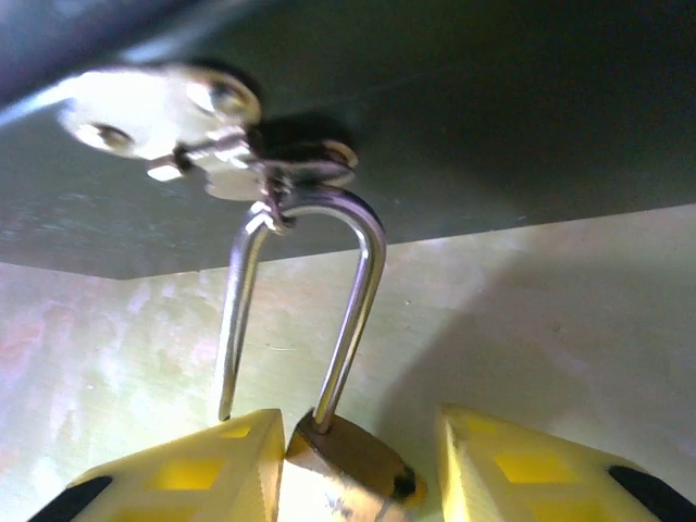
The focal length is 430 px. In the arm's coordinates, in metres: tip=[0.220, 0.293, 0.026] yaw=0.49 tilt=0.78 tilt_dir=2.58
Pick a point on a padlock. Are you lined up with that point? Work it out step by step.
Padlock: pixel (346, 470)
Spot straight below the gripper: (359, 427)
Gap right in the image ≈ 0.001 m
Gap up in the image ≈ -0.007 m
Image right, in the arm's axes = (cos(yaw), sin(yaw)) = (cos(0.49), sin(0.49)) = (0.882, 0.471)
Image up, in the arm's axes = (-sin(yaw), cos(yaw)) = (-0.471, 0.882)
Move = gap right · image right + gap up · image up = 0.001 · (0.882, 0.471) + (-0.007) · (-0.471, 0.882) = (0.004, -0.006) m
Goal = tip + move = (0.220, 0.293) + (0.004, -0.006) = (0.224, 0.287) m
Distance to move = √(0.004² + (-0.006)²) = 0.007 m
Lined up (within 0.02 m)? 0.007 < 0.02, so yes
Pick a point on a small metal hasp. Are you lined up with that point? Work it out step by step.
Small metal hasp: pixel (174, 120)
Spot straight below the gripper: (359, 427)
Gap right in the image ≈ 0.006 m (measured parallel to the ground, though from here the point appears left of the landing spot)
Gap up in the image ≈ 0.042 m
Image right, in the arm's axes = (cos(yaw), sin(yaw)) = (cos(0.49), sin(0.49)) = (0.882, 0.471)
Image up, in the arm's axes = (-sin(yaw), cos(yaw)) = (-0.471, 0.882)
Move = gap right · image right + gap up · image up = 0.006 · (0.882, 0.471) + 0.042 · (-0.471, 0.882) = (-0.014, 0.040) m
Goal = tip + move = (0.220, 0.293) + (-0.014, 0.040) = (0.206, 0.333) m
Distance to move = √((-0.014)² + 0.040²) = 0.042 m
Lined up (within 0.02 m)? 0.042 ≥ 0.02, so no
